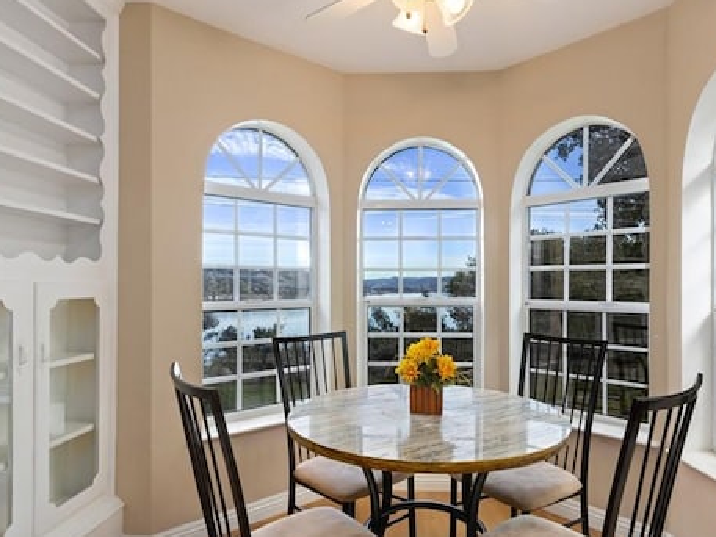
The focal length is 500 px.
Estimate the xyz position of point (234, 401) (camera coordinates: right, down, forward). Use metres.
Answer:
(-0.71, 0.77, 2.92)

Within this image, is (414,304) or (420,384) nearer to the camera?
(420,384)

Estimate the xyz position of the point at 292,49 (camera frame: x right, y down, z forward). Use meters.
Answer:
(-0.37, -1.26, 3.00)

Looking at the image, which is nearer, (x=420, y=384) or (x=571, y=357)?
(x=420, y=384)

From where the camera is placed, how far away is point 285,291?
10.5 ft

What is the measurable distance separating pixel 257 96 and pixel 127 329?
1.46 metres

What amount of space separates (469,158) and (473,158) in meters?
0.03

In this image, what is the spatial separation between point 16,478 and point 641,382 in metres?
2.89

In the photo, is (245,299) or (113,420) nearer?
(113,420)

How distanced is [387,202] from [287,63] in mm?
1037

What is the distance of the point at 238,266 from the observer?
300 cm

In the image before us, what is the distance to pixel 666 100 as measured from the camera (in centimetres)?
247

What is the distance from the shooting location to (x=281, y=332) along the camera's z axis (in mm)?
3155

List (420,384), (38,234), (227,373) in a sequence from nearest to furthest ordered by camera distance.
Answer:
1. (420,384)
2. (38,234)
3. (227,373)

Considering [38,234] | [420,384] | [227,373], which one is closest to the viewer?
[420,384]

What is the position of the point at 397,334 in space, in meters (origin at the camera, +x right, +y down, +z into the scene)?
(0.26, 0.44, 3.33)

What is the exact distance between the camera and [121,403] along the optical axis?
249cm

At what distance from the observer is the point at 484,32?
2.72 m

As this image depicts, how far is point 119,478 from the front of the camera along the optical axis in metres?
2.47

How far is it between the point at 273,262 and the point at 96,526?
162 cm

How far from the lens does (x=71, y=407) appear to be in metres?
2.29

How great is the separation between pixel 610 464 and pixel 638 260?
1.11 m

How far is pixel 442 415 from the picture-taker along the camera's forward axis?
194 cm
